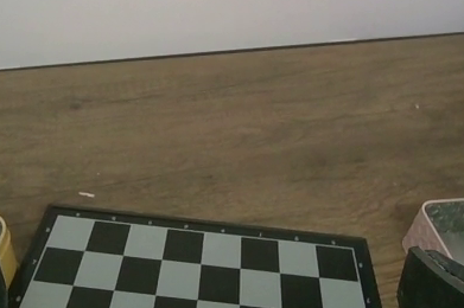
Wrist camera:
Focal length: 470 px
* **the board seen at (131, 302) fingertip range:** 273 millimeters
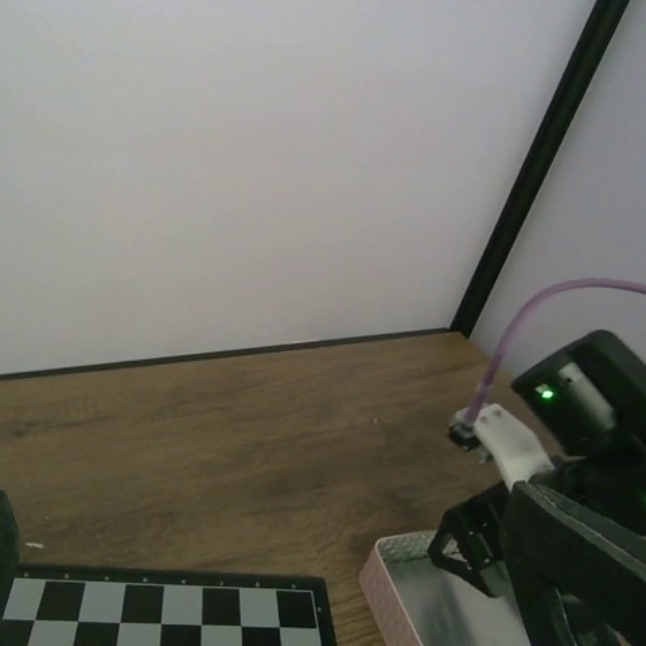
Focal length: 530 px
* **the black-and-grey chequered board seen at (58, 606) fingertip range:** 391 millimeters
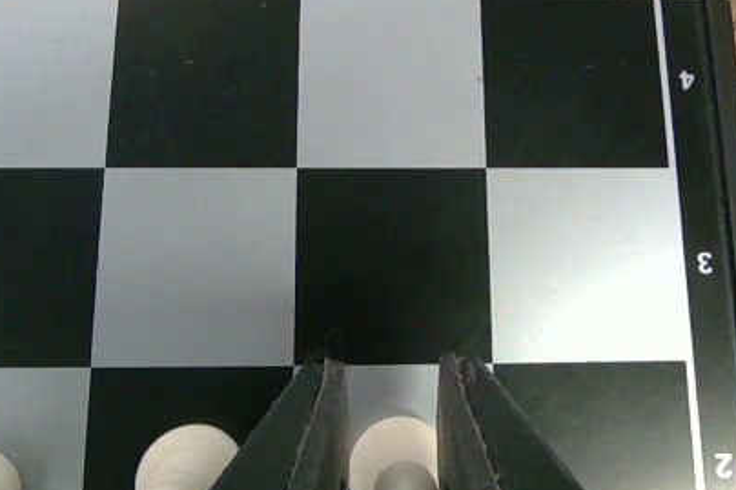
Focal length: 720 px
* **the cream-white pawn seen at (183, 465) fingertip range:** 34 millimeters
